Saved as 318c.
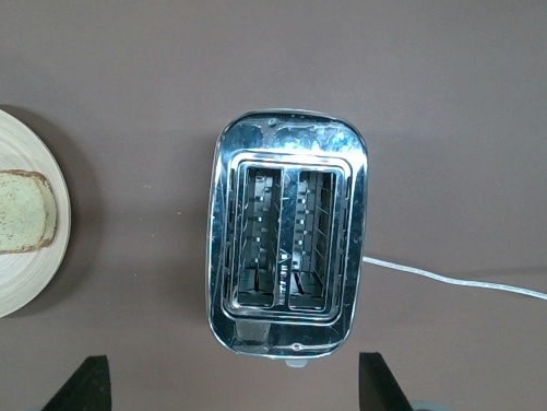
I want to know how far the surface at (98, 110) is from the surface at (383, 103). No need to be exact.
~0.39 m
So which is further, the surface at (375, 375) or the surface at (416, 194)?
The surface at (416, 194)
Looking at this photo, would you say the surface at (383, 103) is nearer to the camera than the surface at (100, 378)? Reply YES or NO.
NO
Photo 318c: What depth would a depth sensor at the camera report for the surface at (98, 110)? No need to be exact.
~0.57 m
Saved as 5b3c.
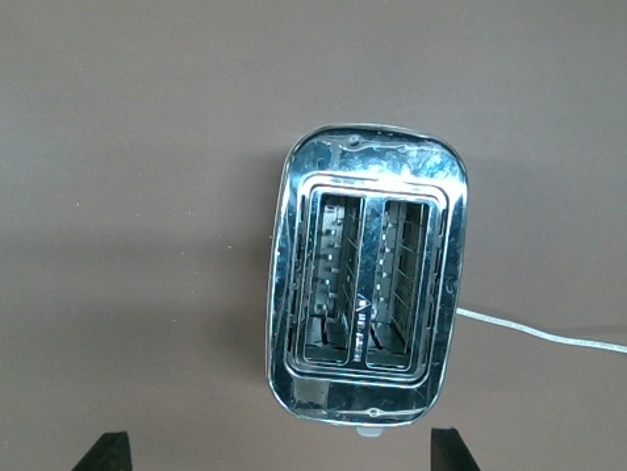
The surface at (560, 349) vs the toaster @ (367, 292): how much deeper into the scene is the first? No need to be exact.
~0.18 m
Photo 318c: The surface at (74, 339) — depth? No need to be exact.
~0.60 m
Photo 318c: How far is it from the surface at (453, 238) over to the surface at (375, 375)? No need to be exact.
~0.52 m
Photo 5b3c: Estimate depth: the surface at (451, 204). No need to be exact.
~0.41 m
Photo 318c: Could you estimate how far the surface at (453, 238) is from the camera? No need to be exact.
~0.60 m
